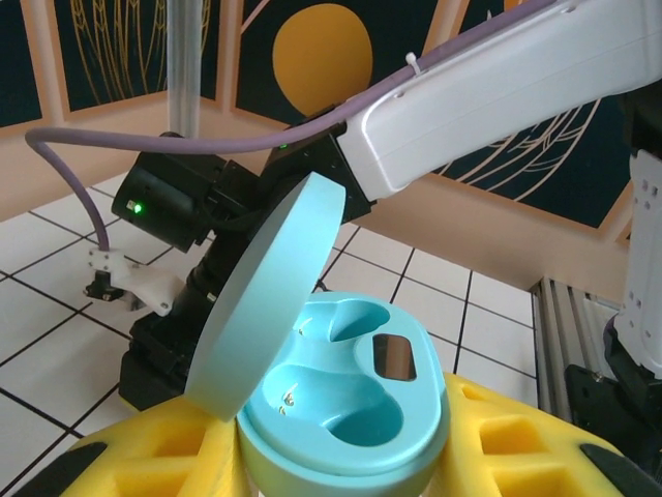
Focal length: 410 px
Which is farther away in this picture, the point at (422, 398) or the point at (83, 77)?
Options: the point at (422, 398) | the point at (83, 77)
the point at (83, 77)
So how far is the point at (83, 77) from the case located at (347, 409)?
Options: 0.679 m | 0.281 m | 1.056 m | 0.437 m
0.679 m
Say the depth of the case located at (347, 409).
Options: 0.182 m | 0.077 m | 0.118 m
0.077 m
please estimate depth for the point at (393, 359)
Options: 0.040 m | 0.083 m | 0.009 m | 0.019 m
0.083 m
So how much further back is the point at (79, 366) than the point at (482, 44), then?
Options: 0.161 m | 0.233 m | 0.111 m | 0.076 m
0.161 m
